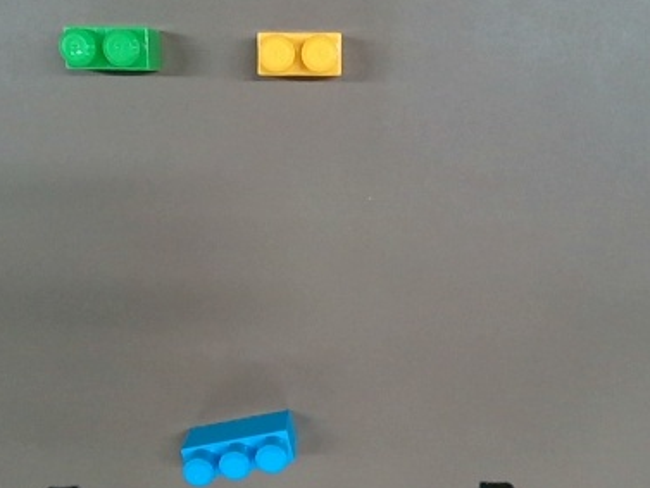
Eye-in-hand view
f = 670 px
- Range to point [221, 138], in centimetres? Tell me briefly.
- Its depth is about 54.7 cm.
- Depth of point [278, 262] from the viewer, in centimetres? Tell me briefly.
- I'd say 57.2 cm.
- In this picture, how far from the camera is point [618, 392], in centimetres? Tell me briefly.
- About 60.0 cm from the camera.
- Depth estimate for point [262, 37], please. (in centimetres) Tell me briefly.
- 49.2 cm or so.
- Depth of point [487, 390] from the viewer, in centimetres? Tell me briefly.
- The camera is 60.0 cm from point [487, 390].
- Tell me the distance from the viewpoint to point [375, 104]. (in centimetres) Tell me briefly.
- 54.0 cm, roughly.
